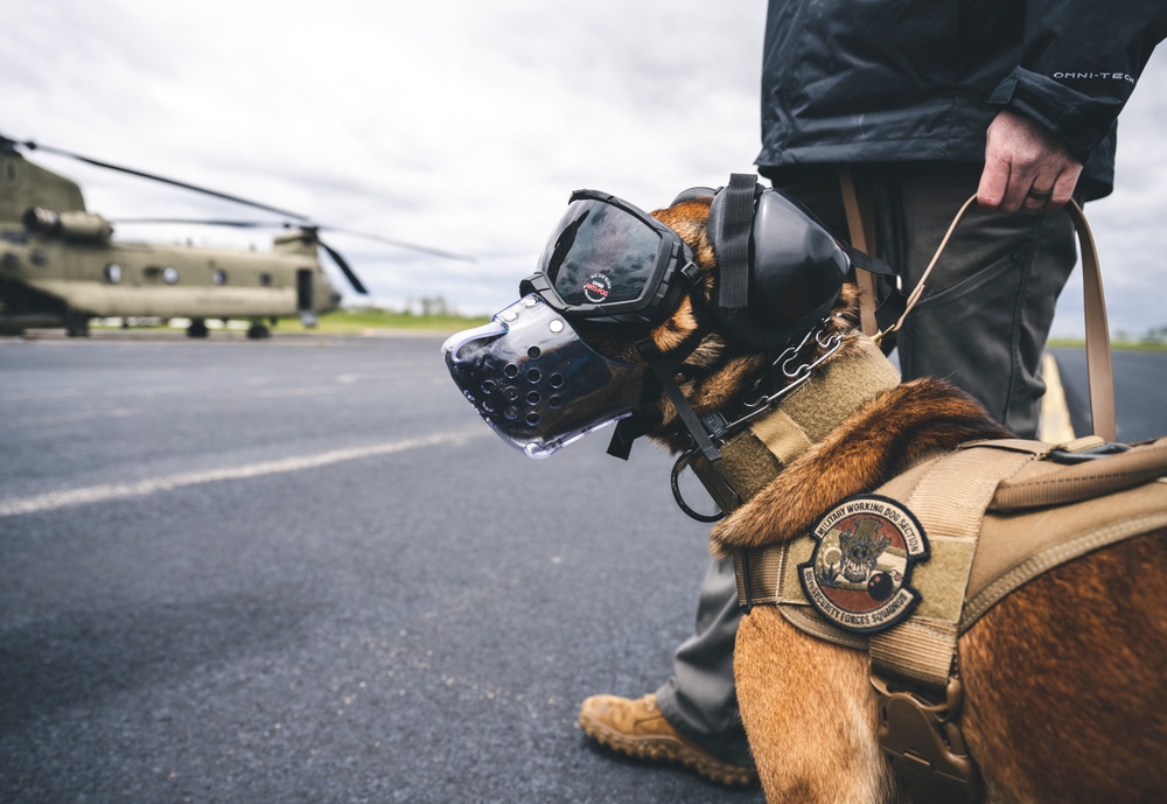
closer to camera: the tan boot or the sleeve cuff?
Answer:
the sleeve cuff
Could you tell me how long the sleeve cuff is in the real world?
Answer:
11.5cm
